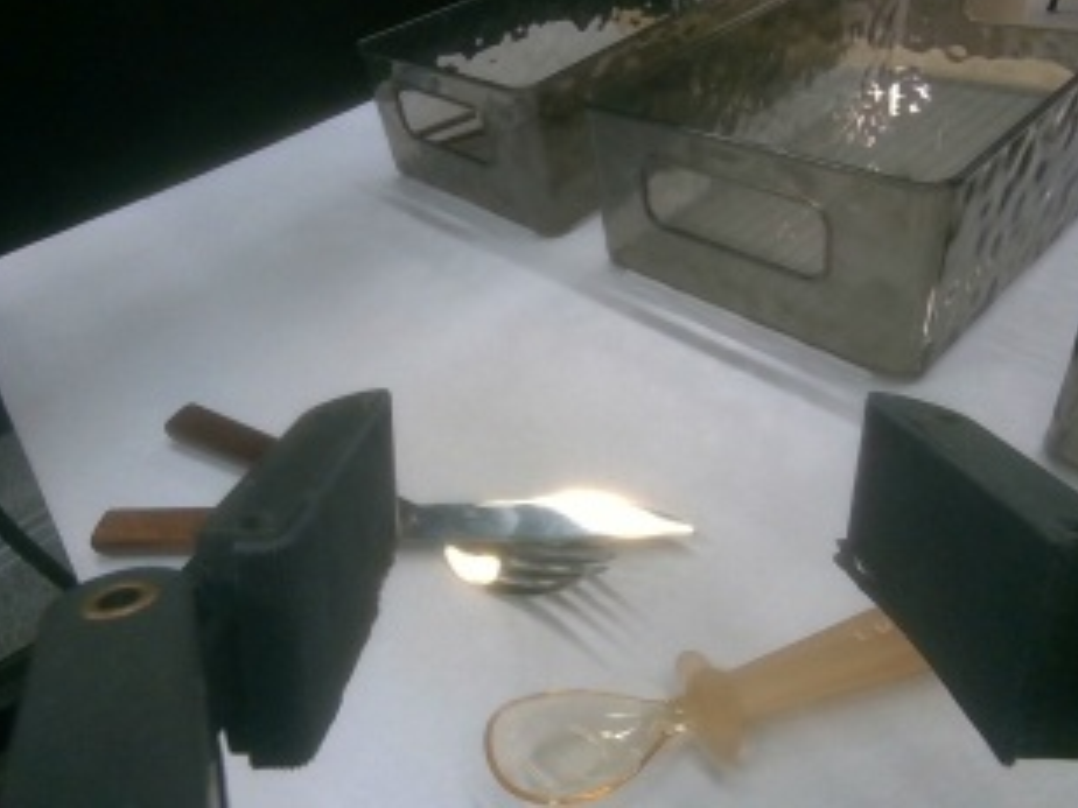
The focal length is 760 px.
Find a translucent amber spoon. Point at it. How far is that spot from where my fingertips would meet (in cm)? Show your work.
Where the fingertips would meet: pixel (615, 433), depth ≈ 11.2 cm
Translucent amber spoon: pixel (575, 743), depth ≈ 19.0 cm
Forward = object depth − fingertip depth = 19.0 − 11.2 = 7.8 cm
Right of the fingertips ≈ -0.4 cm
Down from the fingertips ≈ 8.2 cm
Distance = √(forward² + right² + down²) = √(7.8² + (-0.4)² + 8.2²) = 11.3 cm
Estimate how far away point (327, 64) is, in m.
1.298
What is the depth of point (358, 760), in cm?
19.6
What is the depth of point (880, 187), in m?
0.224
